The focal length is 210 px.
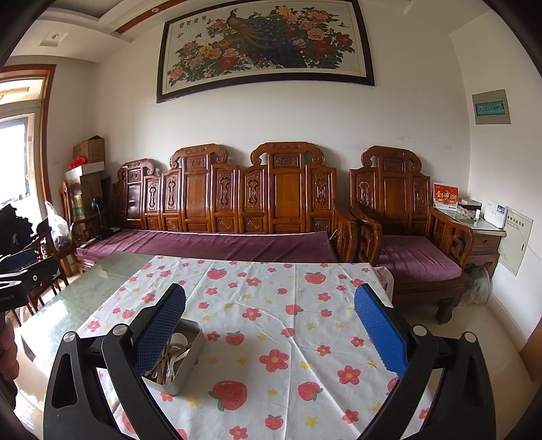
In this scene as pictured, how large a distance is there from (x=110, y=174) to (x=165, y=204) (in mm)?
927

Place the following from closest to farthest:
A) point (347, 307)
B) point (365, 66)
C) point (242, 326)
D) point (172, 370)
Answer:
point (172, 370) < point (242, 326) < point (347, 307) < point (365, 66)

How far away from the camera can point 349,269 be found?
2.593ft

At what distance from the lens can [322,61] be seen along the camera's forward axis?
1150 millimetres

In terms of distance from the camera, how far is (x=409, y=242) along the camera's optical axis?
1187mm

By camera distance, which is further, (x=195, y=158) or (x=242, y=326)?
(x=195, y=158)

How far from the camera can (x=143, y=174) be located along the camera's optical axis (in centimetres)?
160.7

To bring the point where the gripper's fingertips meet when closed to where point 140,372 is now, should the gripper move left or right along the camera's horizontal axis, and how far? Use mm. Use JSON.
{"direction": "left", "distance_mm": 54}

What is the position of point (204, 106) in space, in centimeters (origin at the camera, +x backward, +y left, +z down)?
(-140.5, 52.4, -97.3)

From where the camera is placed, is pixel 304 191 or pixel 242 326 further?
pixel 304 191

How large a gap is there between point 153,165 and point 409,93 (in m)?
2.262

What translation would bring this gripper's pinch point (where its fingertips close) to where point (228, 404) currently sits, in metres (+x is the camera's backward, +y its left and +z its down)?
(-0.177, 0.086, 0.323)

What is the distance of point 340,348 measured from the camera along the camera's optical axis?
441mm

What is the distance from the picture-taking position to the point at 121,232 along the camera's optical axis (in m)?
1.607

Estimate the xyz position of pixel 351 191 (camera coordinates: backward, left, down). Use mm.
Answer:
(-1392, -576, -261)

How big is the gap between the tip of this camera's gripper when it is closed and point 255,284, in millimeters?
621

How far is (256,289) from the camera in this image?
70.3cm

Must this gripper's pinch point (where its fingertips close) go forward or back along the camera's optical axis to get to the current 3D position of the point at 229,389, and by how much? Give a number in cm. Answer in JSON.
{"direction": "forward", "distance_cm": 21.6}

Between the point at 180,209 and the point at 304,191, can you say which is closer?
the point at 304,191

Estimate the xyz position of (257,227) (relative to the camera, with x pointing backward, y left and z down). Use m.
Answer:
(-1.510, 0.090, -0.004)

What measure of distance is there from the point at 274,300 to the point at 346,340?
0.269m

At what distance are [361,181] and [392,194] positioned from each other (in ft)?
0.859

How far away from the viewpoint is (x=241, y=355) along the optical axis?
1.438 ft

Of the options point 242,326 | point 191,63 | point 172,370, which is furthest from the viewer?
point 191,63

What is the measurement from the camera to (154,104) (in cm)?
143.0

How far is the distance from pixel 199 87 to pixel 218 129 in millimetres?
427

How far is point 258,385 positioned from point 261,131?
4.916ft
